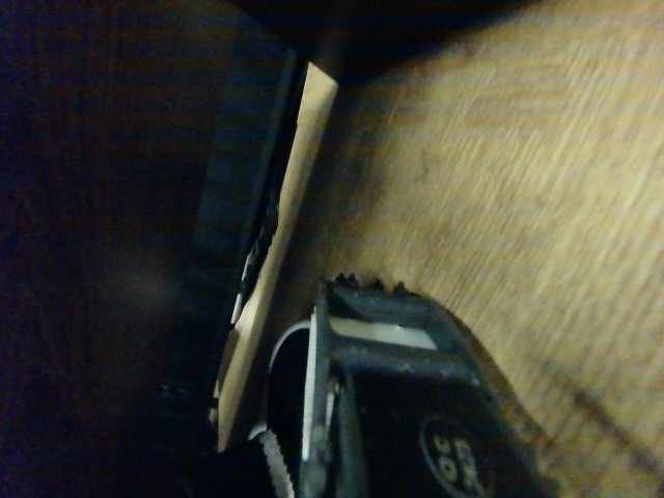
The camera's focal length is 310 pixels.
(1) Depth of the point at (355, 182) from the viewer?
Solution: 16.9 centimetres
